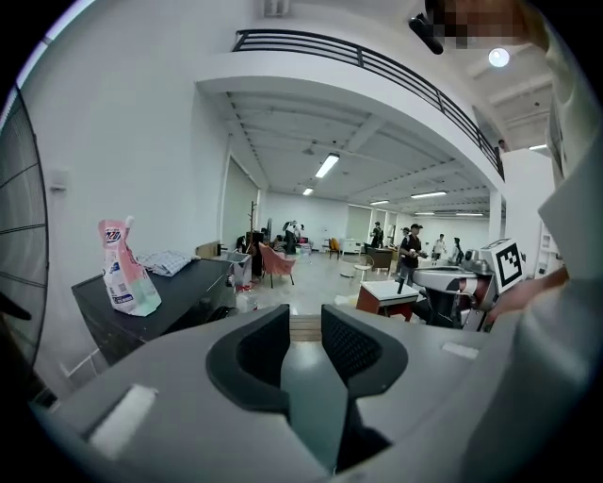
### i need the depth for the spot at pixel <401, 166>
The distance from the camera to the spot at pixel <401, 166> is 2494 mm.

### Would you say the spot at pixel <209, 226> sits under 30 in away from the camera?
No

